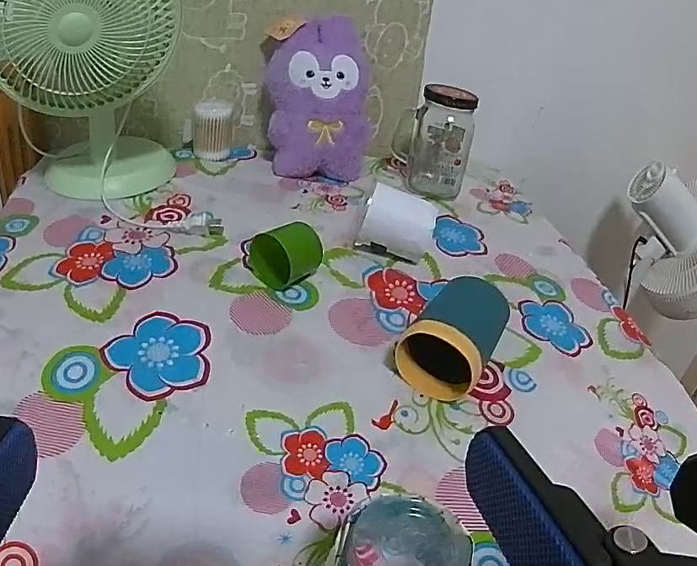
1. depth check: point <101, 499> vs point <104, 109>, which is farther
point <104, 109>
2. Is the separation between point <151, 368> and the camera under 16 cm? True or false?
false
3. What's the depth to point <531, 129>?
82.0 cm
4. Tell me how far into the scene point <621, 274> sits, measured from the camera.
105.2 cm
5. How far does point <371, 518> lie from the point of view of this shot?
22.0 cm
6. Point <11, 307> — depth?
38.1 cm
